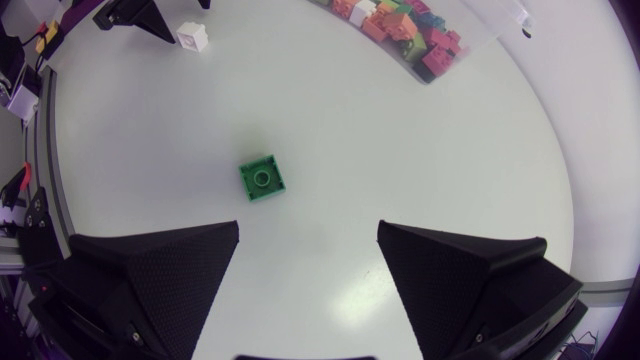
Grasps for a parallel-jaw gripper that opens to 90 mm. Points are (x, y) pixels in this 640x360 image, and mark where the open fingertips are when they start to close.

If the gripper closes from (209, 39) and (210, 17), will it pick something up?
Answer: No

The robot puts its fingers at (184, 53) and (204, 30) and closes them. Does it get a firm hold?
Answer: Yes

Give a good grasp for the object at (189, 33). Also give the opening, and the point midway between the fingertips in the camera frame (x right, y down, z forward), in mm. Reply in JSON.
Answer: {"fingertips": [[181, 59], [206, 26]], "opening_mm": 60, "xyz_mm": [-145, -157, 223]}

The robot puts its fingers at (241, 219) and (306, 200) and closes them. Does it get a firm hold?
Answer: No

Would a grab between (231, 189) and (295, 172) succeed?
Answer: Yes

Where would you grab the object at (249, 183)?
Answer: [[234, 191], [291, 171]]

